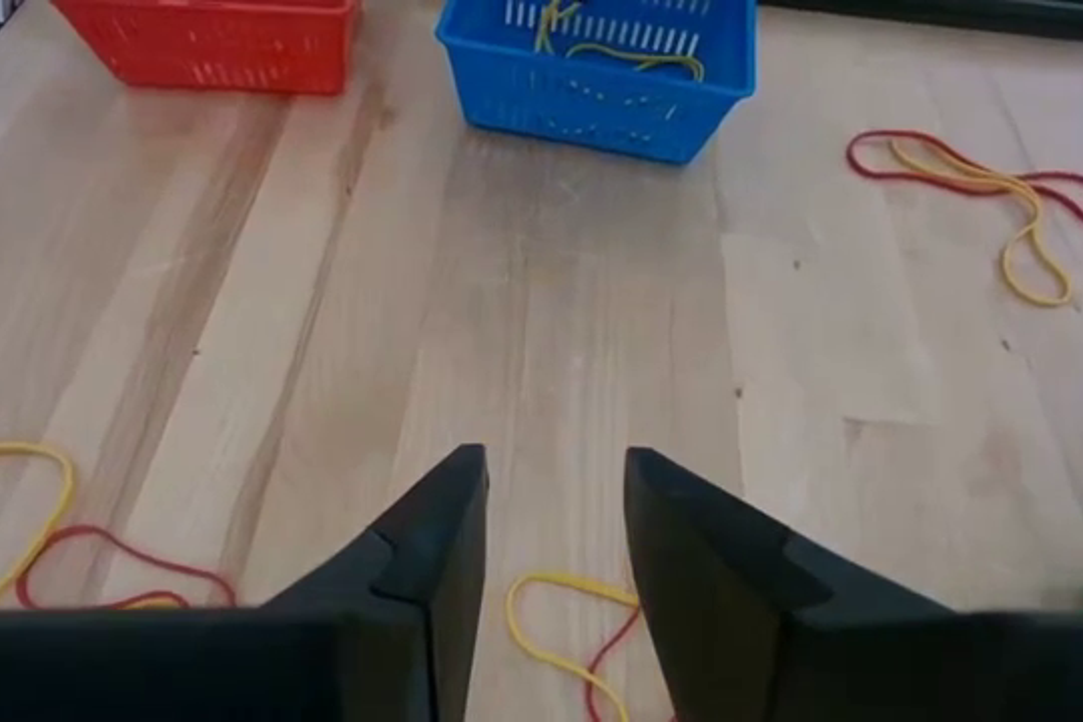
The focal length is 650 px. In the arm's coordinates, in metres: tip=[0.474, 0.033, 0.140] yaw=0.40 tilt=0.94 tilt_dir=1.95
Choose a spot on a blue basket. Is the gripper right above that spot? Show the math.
Blue basket: pixel (598, 103)
Going straight down, the gripper lands at: (517, 641)
Offset right in the image ≈ 0.041 m
Offset up in the image ≈ 0.239 m
Image right, in the arm's axes = (cos(yaw), sin(yaw)) = (cos(0.40), sin(0.40)) = (0.921, 0.389)
Image up, in the arm's axes = (-sin(yaw), cos(yaw)) = (-0.389, 0.921)
Move = offset right × image right + offset up × image up = 0.041 × (0.921, 0.389) + 0.239 × (-0.389, 0.921) = (-0.055, 0.236) m
New position = tip + move = (0.474, 0.033) + (-0.055, 0.236) = (0.419, 0.269) m
Length of the move = √((-0.055)² + 0.236²) = 0.242 m
Lined up (within 0.02 m)? 0.242 ≥ 0.02, so no
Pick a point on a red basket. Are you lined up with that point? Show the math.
Red basket: pixel (169, 43)
Going straight down, the gripper lands at: (517, 641)
Offset right in the image ≈ -0.177 m
Offset up in the image ≈ 0.273 m
Image right, in the arm's axes = (cos(yaw), sin(yaw)) = (cos(0.40), sin(0.40)) = (0.921, 0.389)
Image up, in the arm's axes = (-sin(yaw), cos(yaw)) = (-0.389, 0.921)
Move = offset right × image right + offset up × image up = -0.177 × (0.921, 0.389) + 0.273 × (-0.389, 0.921) = (-0.269, 0.183) m
New position = tip + move = (0.474, 0.033) + (-0.269, 0.183) = (0.205, 0.216) m
Length of the move = √((-0.269)² + 0.183²) = 0.325 m
Lined up (within 0.02 m)? 0.325 ≥ 0.02, so no
